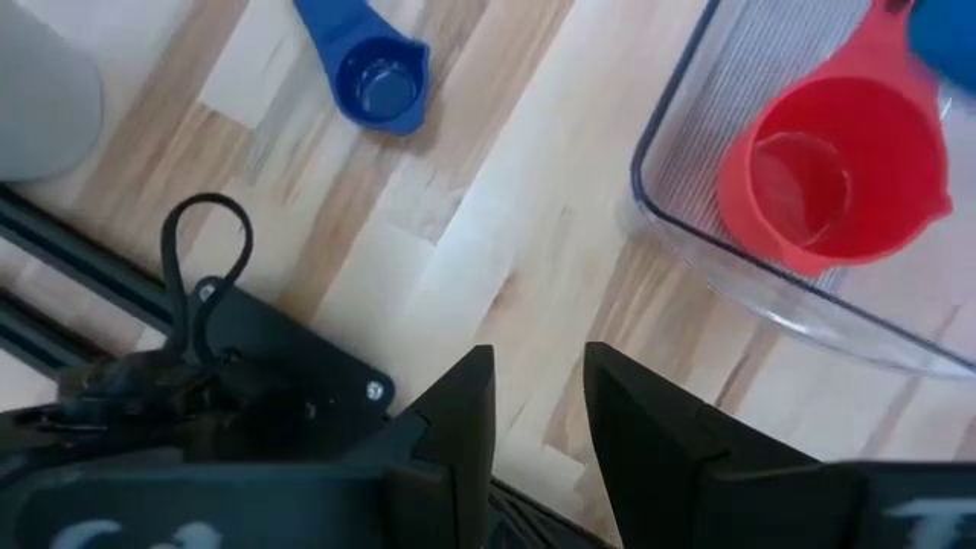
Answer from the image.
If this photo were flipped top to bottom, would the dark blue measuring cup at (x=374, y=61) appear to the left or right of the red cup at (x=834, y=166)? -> Left.
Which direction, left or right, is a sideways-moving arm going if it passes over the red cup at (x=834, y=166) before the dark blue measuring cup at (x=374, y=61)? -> Left.
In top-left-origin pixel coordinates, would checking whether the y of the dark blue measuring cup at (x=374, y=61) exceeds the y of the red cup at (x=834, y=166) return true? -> No.
